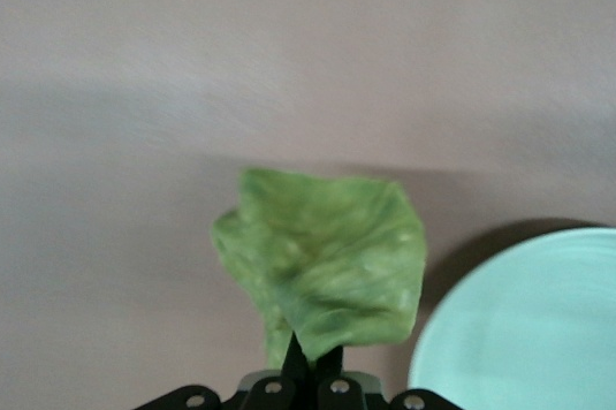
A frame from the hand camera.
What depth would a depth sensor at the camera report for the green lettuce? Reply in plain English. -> Depth: 17.4cm.
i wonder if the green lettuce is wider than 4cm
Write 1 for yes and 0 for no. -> 1
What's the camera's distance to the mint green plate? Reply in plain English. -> 25.5cm, roughly.
